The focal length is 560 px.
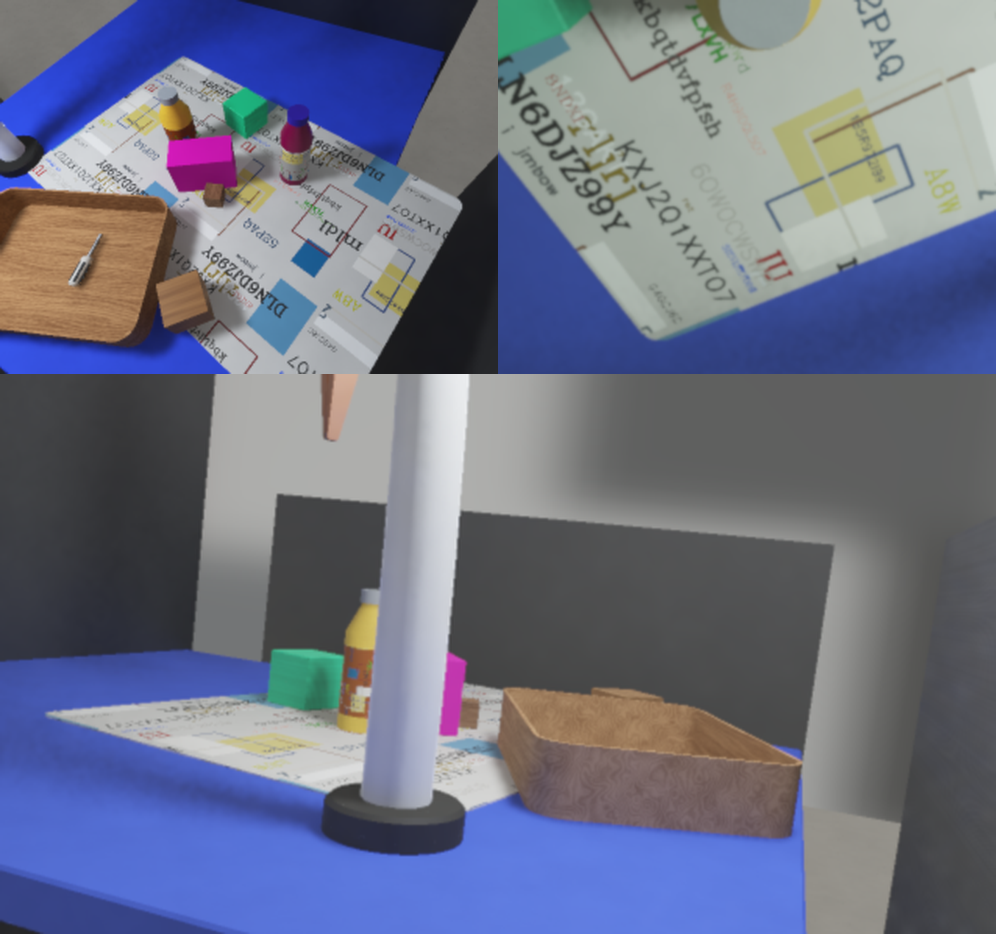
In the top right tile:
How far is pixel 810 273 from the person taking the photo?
41.1 cm

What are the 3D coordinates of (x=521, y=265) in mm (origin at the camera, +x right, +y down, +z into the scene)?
(-164, 57, 403)

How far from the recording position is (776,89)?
34.7 centimetres

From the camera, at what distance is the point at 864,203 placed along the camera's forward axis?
38.5 cm

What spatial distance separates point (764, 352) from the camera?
44.8cm

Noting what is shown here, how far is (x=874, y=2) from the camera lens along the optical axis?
32.5cm

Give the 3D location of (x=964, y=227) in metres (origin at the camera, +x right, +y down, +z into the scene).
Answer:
(0.155, 0.030, 0.398)

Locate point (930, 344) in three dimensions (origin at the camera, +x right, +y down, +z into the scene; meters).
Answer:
(0.150, 0.128, 0.449)

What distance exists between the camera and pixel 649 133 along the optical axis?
35.7 cm

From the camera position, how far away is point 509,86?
1.120 feet

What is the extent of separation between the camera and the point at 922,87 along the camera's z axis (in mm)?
349

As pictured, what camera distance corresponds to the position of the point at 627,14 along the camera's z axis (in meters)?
0.325
